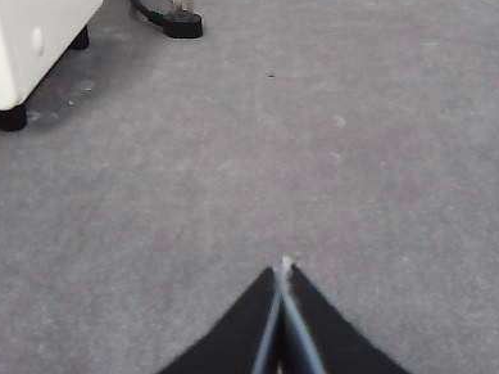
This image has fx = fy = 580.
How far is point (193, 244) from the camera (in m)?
0.31
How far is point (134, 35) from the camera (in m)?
0.55
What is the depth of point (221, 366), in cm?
8.5
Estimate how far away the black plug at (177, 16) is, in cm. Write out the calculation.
True size ≈ 3.4 cm
Edge pixels: (164, 16), (200, 16)
Size in pixels = 200 - 164 = 36 px
Distance = focal length * true size / size in pixels = 580 * 3.4 / 36 = 54.8 cm
